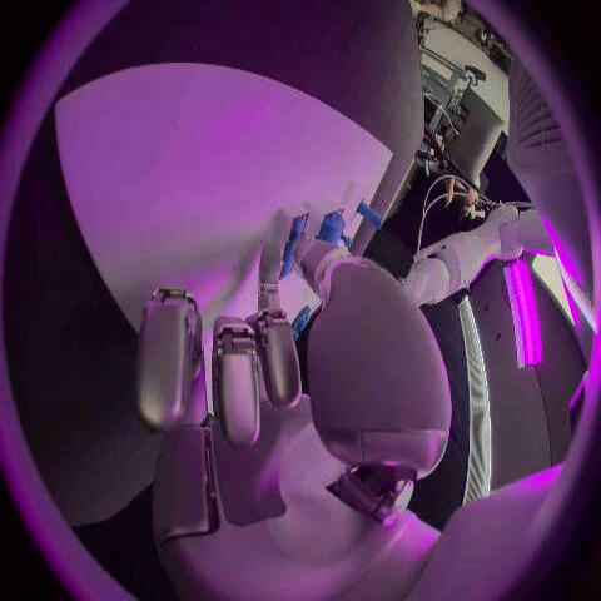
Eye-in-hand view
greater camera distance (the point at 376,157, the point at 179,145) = the point at 376,157
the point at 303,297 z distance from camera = 12.4 inches
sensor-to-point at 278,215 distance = 4.9 inches
